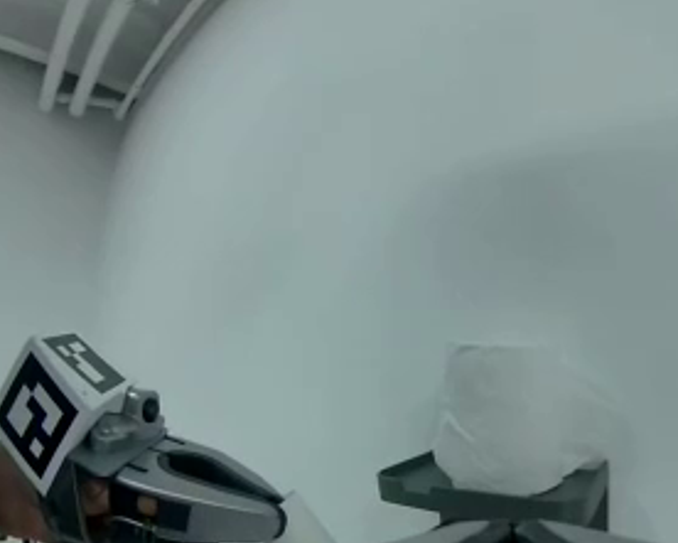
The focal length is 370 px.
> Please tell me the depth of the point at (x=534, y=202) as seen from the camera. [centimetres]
32 cm.
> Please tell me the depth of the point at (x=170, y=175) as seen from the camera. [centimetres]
99 cm.
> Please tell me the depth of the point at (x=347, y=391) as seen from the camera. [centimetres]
44 cm.
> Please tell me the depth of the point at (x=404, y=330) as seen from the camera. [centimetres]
40 cm.
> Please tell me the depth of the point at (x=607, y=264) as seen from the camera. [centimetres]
26 cm.
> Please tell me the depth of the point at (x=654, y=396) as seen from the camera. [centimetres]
20 cm.
